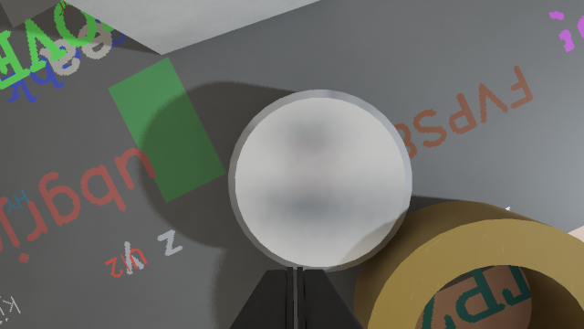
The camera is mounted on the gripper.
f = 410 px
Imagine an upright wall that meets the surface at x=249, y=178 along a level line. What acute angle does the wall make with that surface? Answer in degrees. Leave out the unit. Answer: 90
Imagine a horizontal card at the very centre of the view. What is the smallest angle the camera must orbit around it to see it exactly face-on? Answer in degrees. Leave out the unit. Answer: 5
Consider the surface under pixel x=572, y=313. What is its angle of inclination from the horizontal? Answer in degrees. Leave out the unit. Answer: 90
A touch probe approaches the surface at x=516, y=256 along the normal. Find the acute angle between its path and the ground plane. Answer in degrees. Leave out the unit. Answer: 90
